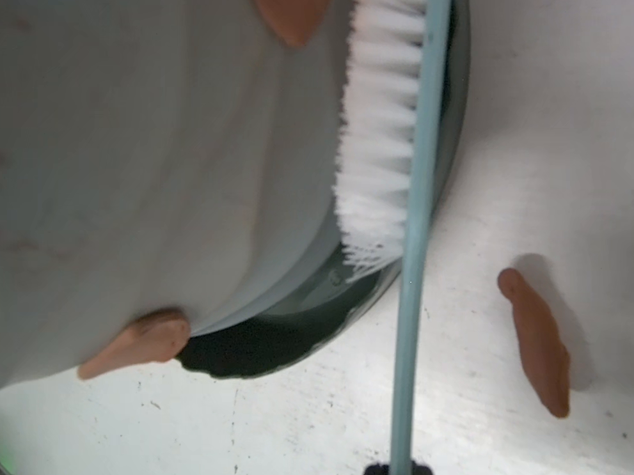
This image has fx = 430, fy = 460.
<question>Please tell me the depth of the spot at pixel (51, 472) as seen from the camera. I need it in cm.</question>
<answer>34.3</answer>
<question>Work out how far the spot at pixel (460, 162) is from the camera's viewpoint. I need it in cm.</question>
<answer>13.8</answer>
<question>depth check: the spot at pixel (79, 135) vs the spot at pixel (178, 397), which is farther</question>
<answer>spot at pixel (178, 397)</answer>
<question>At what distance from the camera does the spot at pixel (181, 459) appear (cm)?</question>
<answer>24.3</answer>
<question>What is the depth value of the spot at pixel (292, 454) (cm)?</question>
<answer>19.0</answer>
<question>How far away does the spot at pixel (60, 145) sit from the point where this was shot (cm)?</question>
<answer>6.8</answer>
